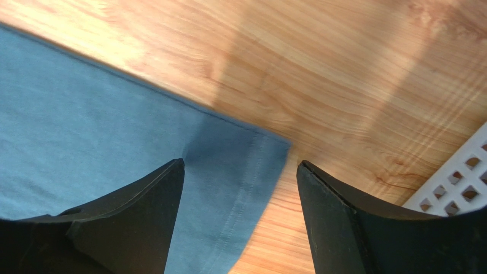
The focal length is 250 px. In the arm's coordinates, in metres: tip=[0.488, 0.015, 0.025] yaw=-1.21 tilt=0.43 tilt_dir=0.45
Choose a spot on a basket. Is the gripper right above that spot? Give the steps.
Basket: at (457, 177)
Going straight down, the gripper lands at: (239, 159)
Gap right in the picture ≈ 0.114 m
Gap up in the picture ≈ 0.006 m (measured parallel to the ground, though from here the point appears below the landing spot)
Picture right, in the arm's axes = (cos(yaw), sin(yaw)) = (cos(-1.21), sin(-1.21)) = (0.353, -0.936)
Picture up, in the arm's axes = (-sin(yaw), cos(yaw)) = (0.936, 0.353)
Move = gap right × picture right + gap up × picture up = 0.114 × (0.353, -0.936) + 0.006 × (0.936, 0.353) = (0.046, -0.105) m
Target = tip + move = (0.488, 0.015) + (0.046, -0.105) = (0.534, -0.090) m
Length of the move = √(0.046² + (-0.105)²) = 0.115 m
Lined up (within 0.02 m)? 0.115 ≥ 0.02, so no
